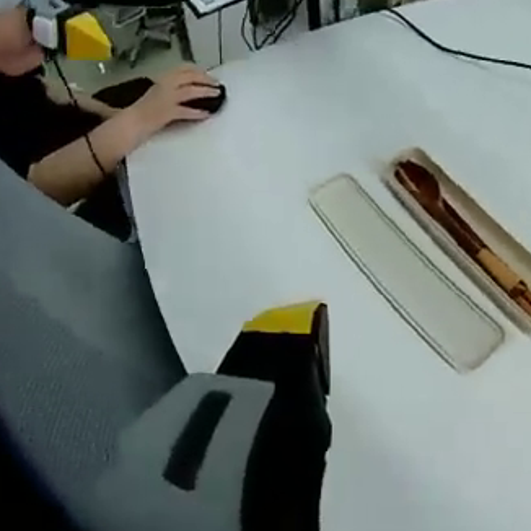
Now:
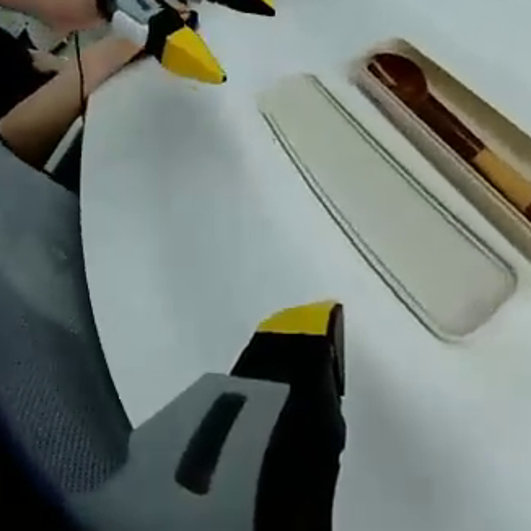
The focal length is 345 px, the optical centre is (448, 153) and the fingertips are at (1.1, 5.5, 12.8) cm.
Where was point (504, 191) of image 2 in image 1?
[496, 278]
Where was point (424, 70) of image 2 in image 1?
[437, 179]
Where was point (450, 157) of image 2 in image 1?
[459, 253]
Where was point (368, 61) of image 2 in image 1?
[395, 167]
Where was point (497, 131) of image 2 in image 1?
[492, 231]
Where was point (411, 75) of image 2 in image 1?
[428, 183]
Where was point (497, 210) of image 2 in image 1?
[491, 291]
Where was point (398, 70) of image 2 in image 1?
[418, 178]
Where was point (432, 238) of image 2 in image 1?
[449, 307]
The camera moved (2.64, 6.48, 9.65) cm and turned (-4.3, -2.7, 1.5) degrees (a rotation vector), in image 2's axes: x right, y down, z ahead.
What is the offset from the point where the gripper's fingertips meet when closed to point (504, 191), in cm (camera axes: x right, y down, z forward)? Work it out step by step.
Same point in image 1: (496, 278)
Lens distortion: too large to triangulate
Estimated depth ≈ 19.5 cm
Right of the camera = (x - centre x) × depth / focal length = (504 - 448) × 19.5 / 345 = 3.2 cm
Down from the camera = (y - centre y) × depth / focal length = (191 - 153) × 19.5 / 345 = 2.1 cm
Offset = (right, down, depth) - fingertips = (3.2, 2.1, 19.5) - (1.1, 5.5, 12.8) = (2.1, -3.4, 6.7) cm
Would closing now pinch that exact spot? no
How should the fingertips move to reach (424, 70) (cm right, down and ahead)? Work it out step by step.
Same point in image 1: (437, 179)
Lens distortion: small
Corrected for the turn = (437, 179) rotated by (4.3, 2.7, -1.5) degrees = (454, 153)
Shift in y = 153 - 70 = 83 px
Pixels from centre = 153 - 153 = 0 px
Depth = (focal length × move down - pixels from centre × move ahead) / shift = (345 × 6.48 - 0 × 9.65) / 83 = (2235.6 - 0) / 83 = 2235.6 / 83 = 26.9 cm
Right of the camera ≈ -2.0 cm
Down from the camera ≈ -6.6 cm
Offset = (right, down, depth) - fingertips = (-2.0, -6.6, 26.9) - (1.1, 5.5, 12.8) = (-3.1, -12.1, 14.1) cm
Would closing now pinch that exact spot? no
